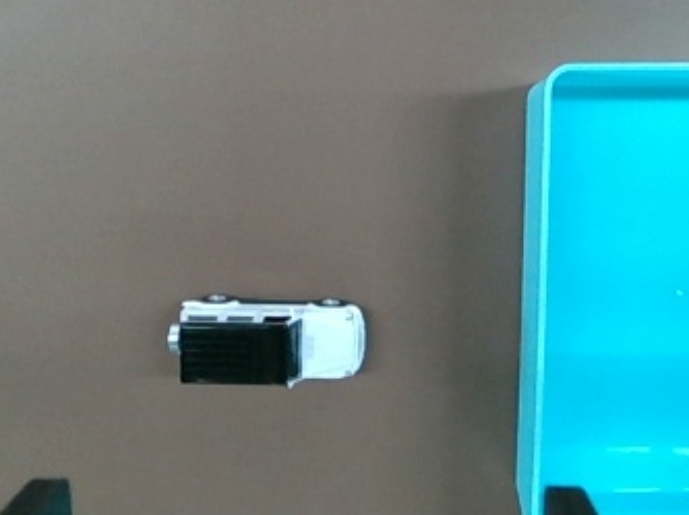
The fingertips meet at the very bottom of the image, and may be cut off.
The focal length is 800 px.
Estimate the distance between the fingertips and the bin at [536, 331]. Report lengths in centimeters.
Around 33.6 centimeters
